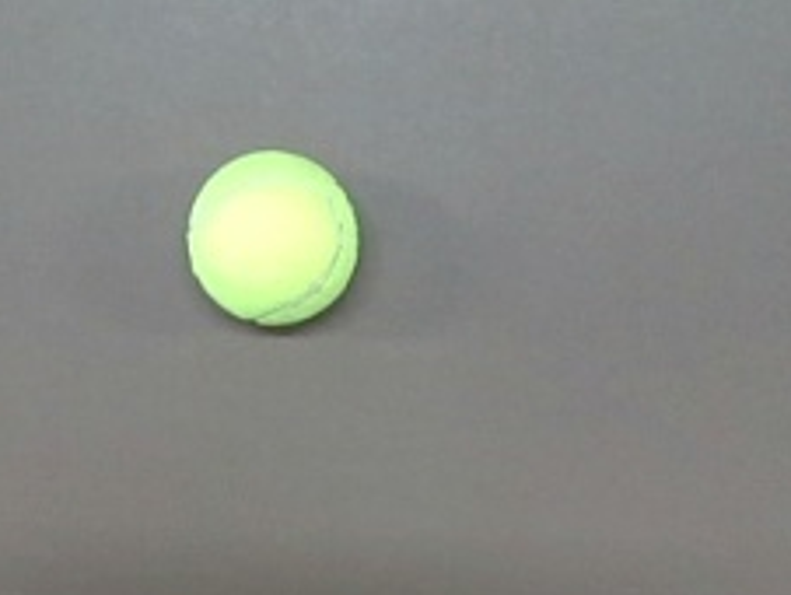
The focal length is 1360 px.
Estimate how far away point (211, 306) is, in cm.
56.7
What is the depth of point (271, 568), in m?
0.586
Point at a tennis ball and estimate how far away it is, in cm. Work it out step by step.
Position in the image: (271, 225)
Edge pixels: (271, 152), (271, 327)
Apparent size = 327 - 152 = 175 px
True size ≈ 6.6 cm
Depth = focal length * true size / apparent size = 1360 * 6.6 / 175 = 51.3 cm
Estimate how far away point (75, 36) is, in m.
0.549
